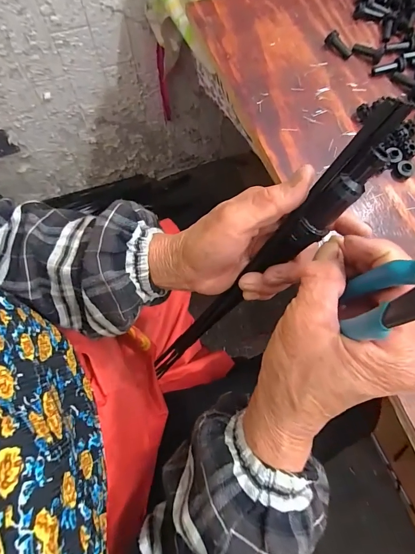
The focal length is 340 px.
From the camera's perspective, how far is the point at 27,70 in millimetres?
677

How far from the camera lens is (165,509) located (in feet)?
0.952

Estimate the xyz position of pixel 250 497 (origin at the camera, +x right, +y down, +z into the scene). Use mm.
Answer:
(24, 122, 203)

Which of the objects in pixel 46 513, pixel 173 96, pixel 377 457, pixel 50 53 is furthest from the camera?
pixel 377 457

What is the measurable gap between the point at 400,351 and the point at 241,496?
0.121 metres

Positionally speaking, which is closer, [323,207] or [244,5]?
[323,207]

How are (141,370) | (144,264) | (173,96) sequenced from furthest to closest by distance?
(173,96) → (141,370) → (144,264)

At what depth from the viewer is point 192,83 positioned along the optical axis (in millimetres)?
863

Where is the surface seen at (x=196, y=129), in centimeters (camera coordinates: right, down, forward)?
(-3.8, -48.9, 106.5)

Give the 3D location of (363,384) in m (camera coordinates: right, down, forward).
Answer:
(0.077, 0.051, 0.171)

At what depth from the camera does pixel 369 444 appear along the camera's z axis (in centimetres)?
100.6

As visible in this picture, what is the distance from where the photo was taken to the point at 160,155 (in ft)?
3.696

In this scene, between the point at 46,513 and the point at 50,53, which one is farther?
the point at 50,53

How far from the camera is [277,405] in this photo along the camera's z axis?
0.630 ft

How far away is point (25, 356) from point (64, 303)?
0.261 ft

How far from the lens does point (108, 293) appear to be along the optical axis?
26.6 cm

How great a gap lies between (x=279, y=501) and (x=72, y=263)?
0.694 ft

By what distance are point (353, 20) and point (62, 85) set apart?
2.044 feet

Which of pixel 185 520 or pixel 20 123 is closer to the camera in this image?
pixel 185 520

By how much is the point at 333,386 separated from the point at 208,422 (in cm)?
10.1

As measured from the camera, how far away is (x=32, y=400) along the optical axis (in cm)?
22.4

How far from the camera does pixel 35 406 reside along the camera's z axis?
0.224m

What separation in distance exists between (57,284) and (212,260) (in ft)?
0.438
